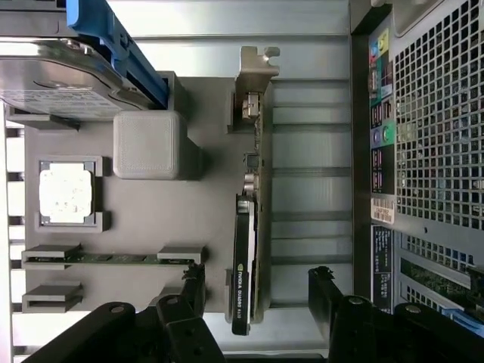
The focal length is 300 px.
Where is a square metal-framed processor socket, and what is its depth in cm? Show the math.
Pixel: (69, 179)
Endpoints: (72, 156), (72, 232)
Apparent span = 232 − 156 = 76 px
Real span ≈ 6.5 cm
Depth = focal length × real span ÷ apparent span = 300 × 6.5 ÷ 76 = 25.7 cm
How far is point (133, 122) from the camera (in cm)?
12.2
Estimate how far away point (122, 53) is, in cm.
13.6
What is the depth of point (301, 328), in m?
0.271
